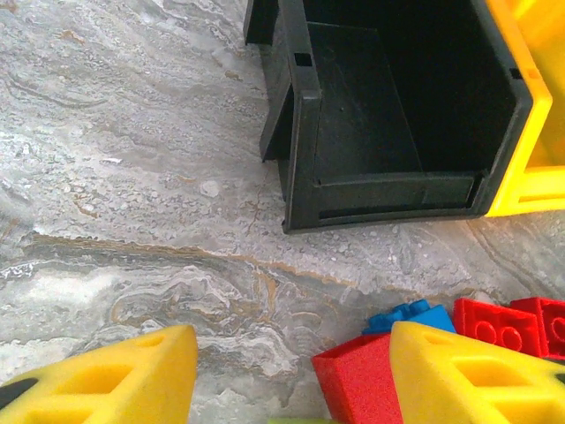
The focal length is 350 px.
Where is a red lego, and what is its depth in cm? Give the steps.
Position in the image: (499, 326)
Endpoints: (454, 311), (538, 335)
Apparent span = √((538 − 454)² + (335 − 311)²) = 87 px
Actual span ≈ 4.8 cm
Depth = focal length × actual span ÷ apparent span = 350 × 4.8 ÷ 87 = 19.3 cm
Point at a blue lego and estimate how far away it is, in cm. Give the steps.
Position in the image: (417, 311)
Endpoints: (370, 317), (447, 316)
Apparent span = √((447 − 370)² + (317 − 316)²) = 77 px
Actual span ≈ 3.8 cm
Depth = focal length × actual span ÷ apparent span = 350 × 3.8 ÷ 77 = 17.3 cm
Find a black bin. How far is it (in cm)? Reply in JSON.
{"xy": [401, 101], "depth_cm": 25.1}
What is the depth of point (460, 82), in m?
0.197
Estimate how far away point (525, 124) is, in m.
0.171
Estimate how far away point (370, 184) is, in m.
0.169
